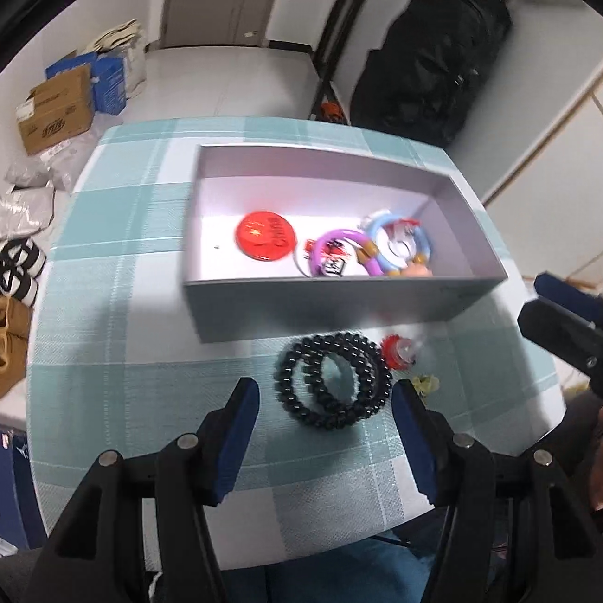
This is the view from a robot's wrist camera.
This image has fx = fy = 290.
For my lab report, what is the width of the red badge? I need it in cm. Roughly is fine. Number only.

4

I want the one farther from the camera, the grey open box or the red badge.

red badge

